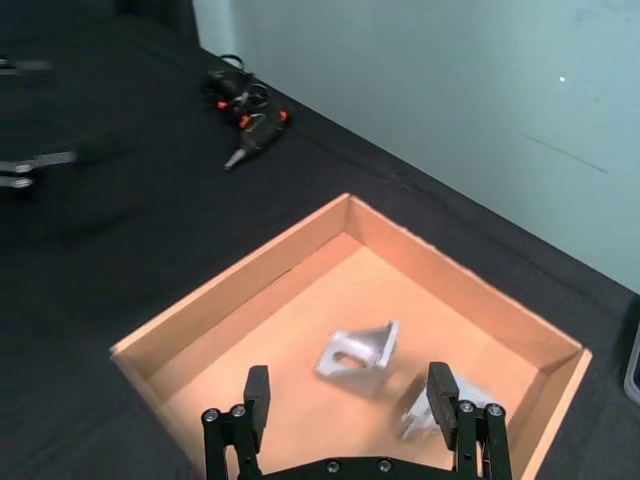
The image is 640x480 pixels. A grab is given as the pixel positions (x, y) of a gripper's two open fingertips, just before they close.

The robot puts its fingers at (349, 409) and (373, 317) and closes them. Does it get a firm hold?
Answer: Yes

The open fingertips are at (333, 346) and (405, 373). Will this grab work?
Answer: Yes

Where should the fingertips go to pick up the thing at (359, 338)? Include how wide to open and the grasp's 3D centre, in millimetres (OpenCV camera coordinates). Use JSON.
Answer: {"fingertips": [[358, 423], [378, 310]], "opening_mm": 79, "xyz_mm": [32, 76, 250]}

